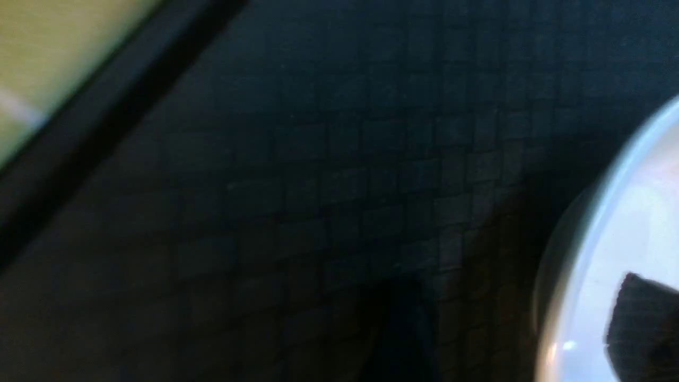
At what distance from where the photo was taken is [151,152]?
0.09 meters

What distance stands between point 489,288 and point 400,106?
5.6 centimetres

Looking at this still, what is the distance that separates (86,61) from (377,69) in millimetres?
57

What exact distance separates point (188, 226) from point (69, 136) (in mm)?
25

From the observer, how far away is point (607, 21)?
0.14 m

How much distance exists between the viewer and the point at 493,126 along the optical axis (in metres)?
0.12

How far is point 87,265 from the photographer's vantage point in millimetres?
83

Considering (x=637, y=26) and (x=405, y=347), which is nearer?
(x=405, y=347)

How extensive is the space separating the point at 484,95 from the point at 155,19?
7.9cm

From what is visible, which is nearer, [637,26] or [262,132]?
[262,132]

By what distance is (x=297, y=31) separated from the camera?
3.83 inches

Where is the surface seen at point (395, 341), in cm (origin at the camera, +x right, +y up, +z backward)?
(1.0, -2.7, -8.9)

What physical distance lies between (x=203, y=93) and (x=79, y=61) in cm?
2.0

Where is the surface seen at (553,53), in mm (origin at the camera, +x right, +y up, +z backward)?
(58, 39, -132)

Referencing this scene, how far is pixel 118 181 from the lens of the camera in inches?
3.30

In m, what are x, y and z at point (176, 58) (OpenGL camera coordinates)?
(-0.030, 0.025, -0.087)

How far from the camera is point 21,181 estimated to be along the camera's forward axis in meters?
0.08

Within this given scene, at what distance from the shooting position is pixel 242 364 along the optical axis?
0.10 m

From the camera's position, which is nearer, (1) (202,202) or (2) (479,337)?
(1) (202,202)

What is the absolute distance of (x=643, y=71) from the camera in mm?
149
